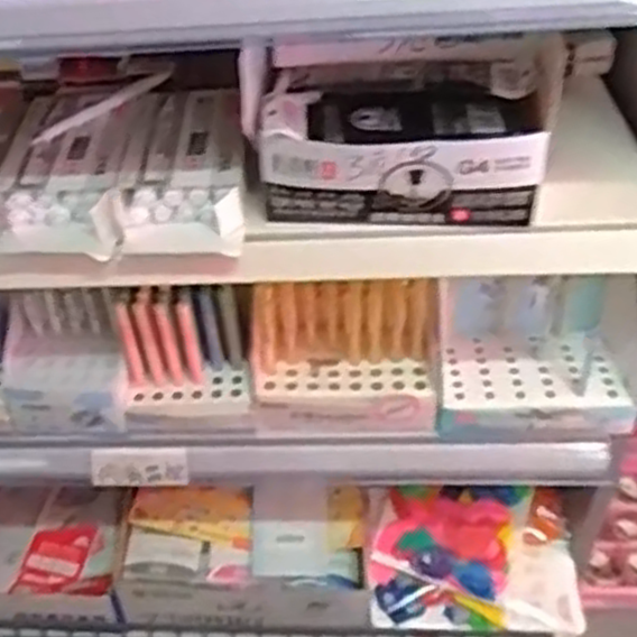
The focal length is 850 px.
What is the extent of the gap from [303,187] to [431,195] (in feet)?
0.29

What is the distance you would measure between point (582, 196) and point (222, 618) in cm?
60.8

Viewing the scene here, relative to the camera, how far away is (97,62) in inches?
28.23

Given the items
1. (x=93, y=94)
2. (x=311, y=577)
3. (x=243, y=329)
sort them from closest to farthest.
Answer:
(x=93, y=94) < (x=243, y=329) < (x=311, y=577)

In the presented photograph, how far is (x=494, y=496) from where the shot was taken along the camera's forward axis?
101.6 centimetres

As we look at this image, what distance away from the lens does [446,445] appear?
797 mm

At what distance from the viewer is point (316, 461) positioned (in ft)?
2.64

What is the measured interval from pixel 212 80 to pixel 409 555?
1.875ft

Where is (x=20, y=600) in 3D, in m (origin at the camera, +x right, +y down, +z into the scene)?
(-0.332, 0.311, 0.955)

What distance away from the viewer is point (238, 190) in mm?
601

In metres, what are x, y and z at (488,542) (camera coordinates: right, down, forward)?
(0.182, 0.241, 0.989)

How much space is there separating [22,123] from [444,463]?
18.92 inches

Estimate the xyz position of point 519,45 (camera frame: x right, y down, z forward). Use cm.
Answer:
(14.1, -19.2, 59.5)

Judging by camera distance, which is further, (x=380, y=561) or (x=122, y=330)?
(x=380, y=561)

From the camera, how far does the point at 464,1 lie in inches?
19.63

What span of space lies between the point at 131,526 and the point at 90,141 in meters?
0.50

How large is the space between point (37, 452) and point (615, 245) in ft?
1.77

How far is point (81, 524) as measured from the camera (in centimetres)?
100.6

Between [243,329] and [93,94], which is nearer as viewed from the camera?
[93,94]

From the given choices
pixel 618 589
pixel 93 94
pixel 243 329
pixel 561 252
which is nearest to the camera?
pixel 561 252

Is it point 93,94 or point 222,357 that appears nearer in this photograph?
point 93,94

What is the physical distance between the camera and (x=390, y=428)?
77.9 centimetres

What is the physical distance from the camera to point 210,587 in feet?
3.08
